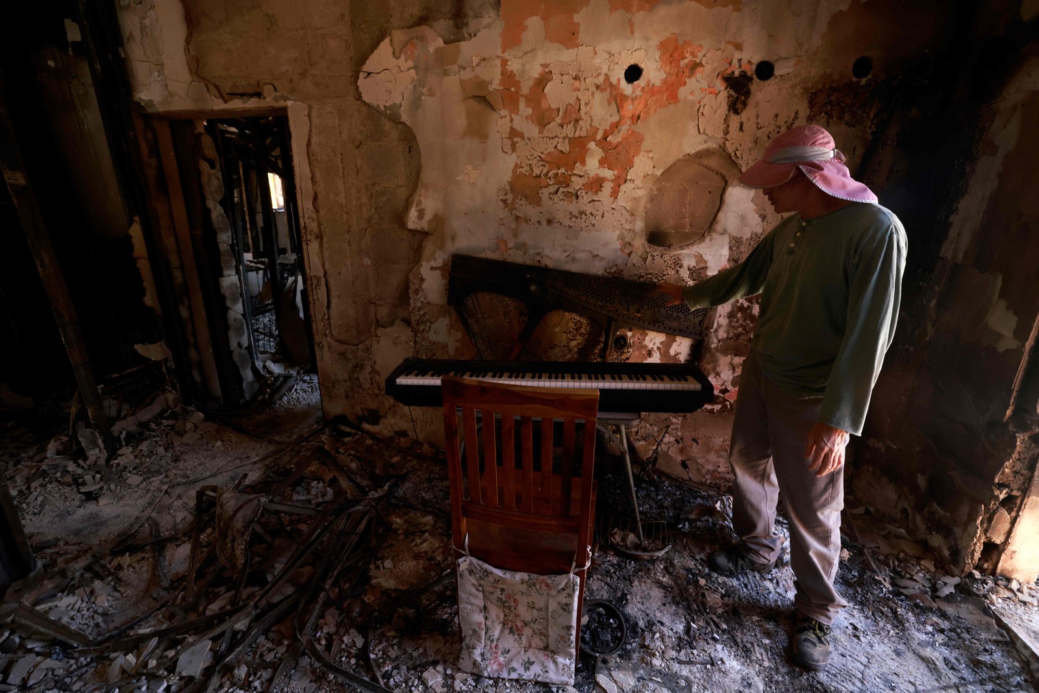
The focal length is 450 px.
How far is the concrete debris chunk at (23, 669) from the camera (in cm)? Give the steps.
Edge pixels: (35, 655), (8, 683)
Physical size ≈ 15.7 cm
Size in the image = √((35 - 8)² + (683 - 655)²) = 39 px
Distance = focal length · physical size / size in the image = 450 · 15.7 / 39 = 181.2 cm
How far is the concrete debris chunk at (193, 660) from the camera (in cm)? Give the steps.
Edge pixels: (196, 643), (196, 677)
Physical size ≈ 13.7 cm
Size in the image = 677 - 643 = 34 px
Distance = focal length · physical size / size in the image = 450 · 13.7 / 34 = 181.3 cm
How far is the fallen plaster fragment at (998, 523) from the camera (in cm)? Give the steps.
Edge pixels: (1005, 509), (989, 542)
Physical size ≈ 18.1 cm
Size in the image = √((1005 - 989)² + (542 - 509)²) = 37 px
Distance = focal length · physical size / size in the image = 450 · 18.1 / 37 = 220.1 cm
